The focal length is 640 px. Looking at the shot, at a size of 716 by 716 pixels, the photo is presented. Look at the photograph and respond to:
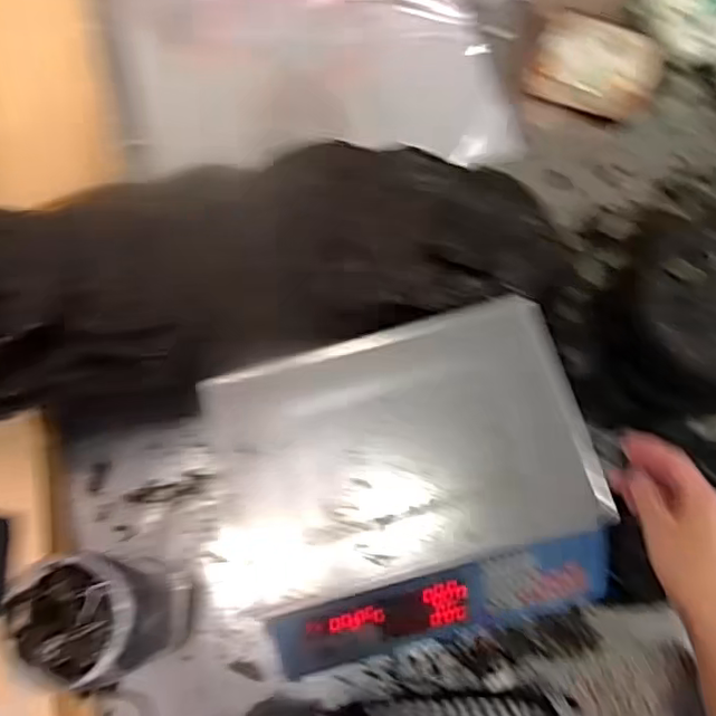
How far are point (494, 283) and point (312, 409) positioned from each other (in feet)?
0.854

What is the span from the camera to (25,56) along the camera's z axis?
0.931 m

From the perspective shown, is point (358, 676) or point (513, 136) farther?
point (513, 136)

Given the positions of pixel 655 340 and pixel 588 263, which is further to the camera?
pixel 588 263

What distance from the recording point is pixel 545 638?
746 millimetres

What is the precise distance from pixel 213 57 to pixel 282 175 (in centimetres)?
44.5

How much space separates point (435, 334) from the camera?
0.640 meters

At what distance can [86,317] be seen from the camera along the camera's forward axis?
591mm

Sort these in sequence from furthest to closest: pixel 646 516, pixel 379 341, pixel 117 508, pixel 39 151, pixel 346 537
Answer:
pixel 39 151
pixel 117 508
pixel 379 341
pixel 346 537
pixel 646 516

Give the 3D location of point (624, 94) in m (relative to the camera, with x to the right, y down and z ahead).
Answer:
(0.383, -0.378, 0.951)

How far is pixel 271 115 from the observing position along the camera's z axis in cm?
104.3

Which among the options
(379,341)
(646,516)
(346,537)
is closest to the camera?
(646,516)

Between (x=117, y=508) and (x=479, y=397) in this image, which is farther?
(x=117, y=508)

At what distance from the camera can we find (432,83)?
95.3cm

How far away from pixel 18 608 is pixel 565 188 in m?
0.826

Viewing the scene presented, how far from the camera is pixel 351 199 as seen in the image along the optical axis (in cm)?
70.9

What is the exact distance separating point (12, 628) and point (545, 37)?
3.308 feet

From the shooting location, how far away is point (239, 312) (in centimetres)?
67.8

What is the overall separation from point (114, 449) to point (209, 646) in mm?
270

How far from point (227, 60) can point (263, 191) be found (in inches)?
17.84

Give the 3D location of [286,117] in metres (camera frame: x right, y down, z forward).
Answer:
(-0.116, -0.383, 1.042)

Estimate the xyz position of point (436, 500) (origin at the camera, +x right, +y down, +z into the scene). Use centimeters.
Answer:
(7.3, 13.5, 60.1)

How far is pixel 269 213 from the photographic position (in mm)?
683
